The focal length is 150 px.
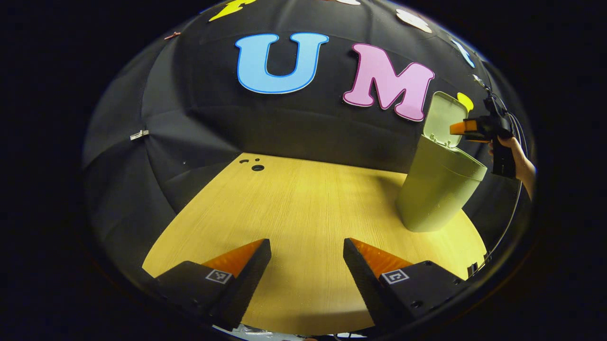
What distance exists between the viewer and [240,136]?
1.984 ft

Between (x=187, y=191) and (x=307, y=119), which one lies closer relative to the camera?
(x=307, y=119)

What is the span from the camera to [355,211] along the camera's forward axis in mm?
435

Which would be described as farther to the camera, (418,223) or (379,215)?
(379,215)

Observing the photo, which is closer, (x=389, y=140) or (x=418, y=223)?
(x=418, y=223)

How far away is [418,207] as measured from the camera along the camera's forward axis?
328 millimetres

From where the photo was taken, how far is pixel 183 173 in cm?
58.5

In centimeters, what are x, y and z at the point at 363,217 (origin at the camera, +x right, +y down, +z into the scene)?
(18.1, 14.4, 41.7)

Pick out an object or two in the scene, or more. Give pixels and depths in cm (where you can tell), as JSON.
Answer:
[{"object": "lid", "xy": [446, 119]}, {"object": "wooden table", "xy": [303, 208], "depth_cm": 43.4}, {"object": "pale green bin", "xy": [436, 190]}, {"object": "cable", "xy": [515, 210]}]

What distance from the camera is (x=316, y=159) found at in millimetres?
663

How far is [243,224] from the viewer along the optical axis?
0.354 metres

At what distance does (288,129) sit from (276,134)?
0.057 meters

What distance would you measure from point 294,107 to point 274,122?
10.7cm

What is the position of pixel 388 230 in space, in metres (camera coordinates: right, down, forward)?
(0.246, 0.184, 0.365)

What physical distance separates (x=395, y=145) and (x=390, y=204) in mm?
293

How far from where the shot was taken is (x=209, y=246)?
27.1 cm

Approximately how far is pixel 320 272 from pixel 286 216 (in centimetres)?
19.6

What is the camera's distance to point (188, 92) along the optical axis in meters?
0.419
